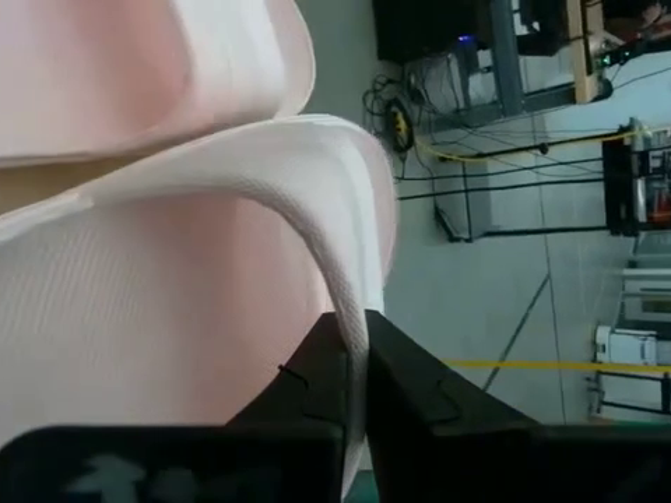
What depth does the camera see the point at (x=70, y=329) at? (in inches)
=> Close to 5.5in.
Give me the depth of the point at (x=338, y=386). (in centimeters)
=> Around 6.9cm.
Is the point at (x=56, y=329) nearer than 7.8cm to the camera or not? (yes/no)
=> no
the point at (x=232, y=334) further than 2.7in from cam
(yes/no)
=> yes
